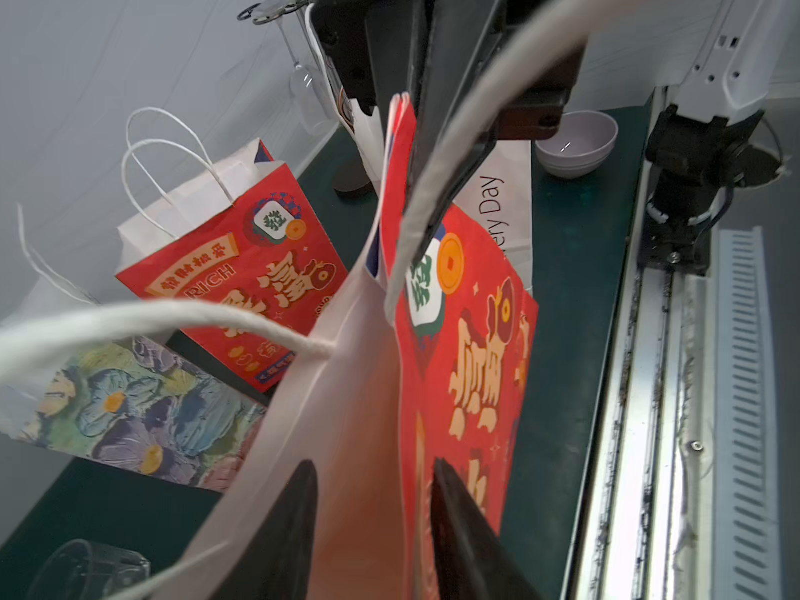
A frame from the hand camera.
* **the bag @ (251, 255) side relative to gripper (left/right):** left
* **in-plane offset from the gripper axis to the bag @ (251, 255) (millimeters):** left: 144; down: 56
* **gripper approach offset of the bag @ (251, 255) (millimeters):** 308
